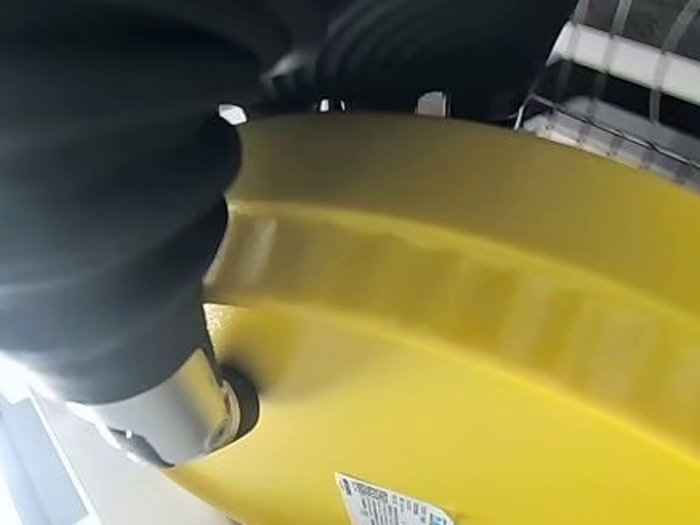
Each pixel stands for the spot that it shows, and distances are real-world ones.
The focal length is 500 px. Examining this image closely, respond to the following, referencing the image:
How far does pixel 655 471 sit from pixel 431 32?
0.263 feet

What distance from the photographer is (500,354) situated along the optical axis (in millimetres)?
64

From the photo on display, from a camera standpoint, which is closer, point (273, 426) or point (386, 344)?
point (386, 344)

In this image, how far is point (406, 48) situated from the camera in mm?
77

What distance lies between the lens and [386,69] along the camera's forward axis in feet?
0.27

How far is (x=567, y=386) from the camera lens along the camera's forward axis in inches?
2.55

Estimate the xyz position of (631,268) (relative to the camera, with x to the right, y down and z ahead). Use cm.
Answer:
(4.0, 0.1, 7.1)

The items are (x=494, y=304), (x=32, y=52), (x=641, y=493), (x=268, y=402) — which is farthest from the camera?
(x=268, y=402)

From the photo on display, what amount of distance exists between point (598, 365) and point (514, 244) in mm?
19

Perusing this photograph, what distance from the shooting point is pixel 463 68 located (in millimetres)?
82

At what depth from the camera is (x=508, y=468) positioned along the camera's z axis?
0.328 feet

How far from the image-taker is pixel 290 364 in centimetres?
10.2

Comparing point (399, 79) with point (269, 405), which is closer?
point (399, 79)

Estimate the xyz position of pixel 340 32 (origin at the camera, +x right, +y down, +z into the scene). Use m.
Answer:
(-0.001, -0.031, 0.073)

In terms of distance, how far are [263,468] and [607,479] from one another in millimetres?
101

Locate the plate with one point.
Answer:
[556, 426]

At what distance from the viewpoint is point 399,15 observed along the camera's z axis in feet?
0.23

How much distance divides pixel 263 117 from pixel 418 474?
0.09 m
